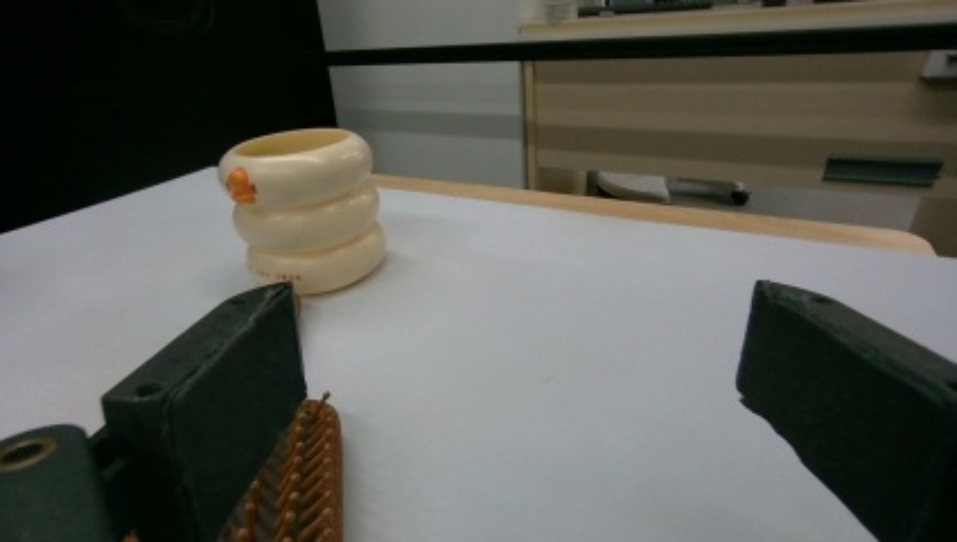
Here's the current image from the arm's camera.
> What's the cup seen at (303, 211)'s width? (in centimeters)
About 9.6 centimeters across.
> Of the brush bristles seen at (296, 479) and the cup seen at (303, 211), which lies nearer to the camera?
The brush bristles is closest.
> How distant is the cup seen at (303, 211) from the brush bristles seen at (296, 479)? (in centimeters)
I get 18.4 centimeters.
